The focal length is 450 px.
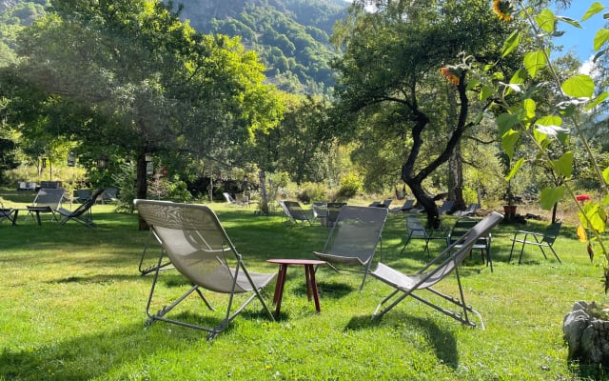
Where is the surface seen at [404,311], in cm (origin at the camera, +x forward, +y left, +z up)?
(425, -95, -115)

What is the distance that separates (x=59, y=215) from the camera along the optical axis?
13461 mm

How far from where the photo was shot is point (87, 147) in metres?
11.2

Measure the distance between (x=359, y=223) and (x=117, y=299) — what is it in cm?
327

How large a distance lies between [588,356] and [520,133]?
1.82 meters

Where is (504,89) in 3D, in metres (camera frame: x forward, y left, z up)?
(2.45, -1.09, 0.55)

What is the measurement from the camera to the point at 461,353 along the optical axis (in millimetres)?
3209

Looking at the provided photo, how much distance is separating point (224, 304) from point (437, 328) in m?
2.02

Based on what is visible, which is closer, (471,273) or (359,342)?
(359,342)

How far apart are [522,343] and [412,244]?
22.2 ft

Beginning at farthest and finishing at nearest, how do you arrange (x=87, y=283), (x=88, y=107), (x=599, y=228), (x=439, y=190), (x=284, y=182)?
(x=439, y=190) → (x=284, y=182) → (x=88, y=107) → (x=87, y=283) → (x=599, y=228)

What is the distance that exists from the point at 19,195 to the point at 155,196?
1233 cm

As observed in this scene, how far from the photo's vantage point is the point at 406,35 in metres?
11.6

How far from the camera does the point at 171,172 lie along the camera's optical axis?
35.7 ft

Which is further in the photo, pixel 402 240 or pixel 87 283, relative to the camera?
pixel 402 240

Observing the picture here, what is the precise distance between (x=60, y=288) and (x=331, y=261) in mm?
3021

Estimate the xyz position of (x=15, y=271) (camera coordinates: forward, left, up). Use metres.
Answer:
(5.78, 3.71, -1.05)

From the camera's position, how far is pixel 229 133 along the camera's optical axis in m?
10.1

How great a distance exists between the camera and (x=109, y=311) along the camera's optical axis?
13.3ft

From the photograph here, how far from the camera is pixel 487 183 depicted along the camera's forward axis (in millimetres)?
20797

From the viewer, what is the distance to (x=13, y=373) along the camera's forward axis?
108 inches

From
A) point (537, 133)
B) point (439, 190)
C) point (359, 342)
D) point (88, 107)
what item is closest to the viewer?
point (537, 133)
